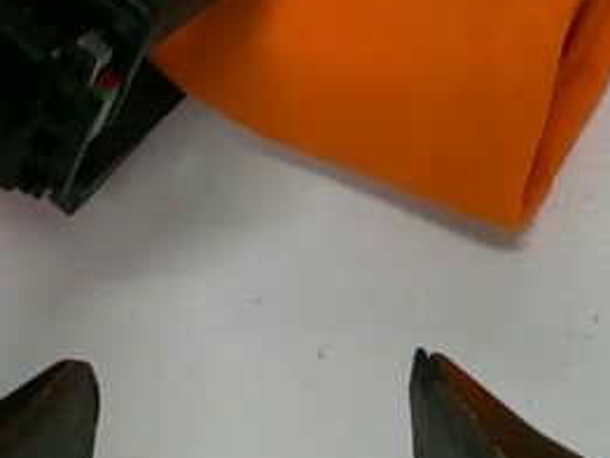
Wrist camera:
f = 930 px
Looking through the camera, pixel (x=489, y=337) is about 0.306 meters away.
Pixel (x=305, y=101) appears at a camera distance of 0.330 meters.
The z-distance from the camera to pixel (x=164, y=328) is 0.364 meters.
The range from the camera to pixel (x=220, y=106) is 0.359 meters.
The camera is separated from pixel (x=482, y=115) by 0.291 meters.
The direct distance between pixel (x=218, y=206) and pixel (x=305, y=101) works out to 0.062 meters.
